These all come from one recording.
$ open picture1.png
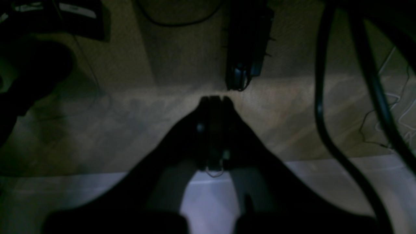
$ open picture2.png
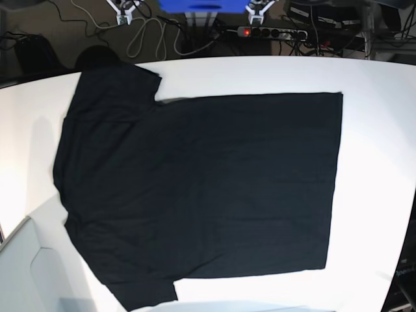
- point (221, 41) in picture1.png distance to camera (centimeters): 17
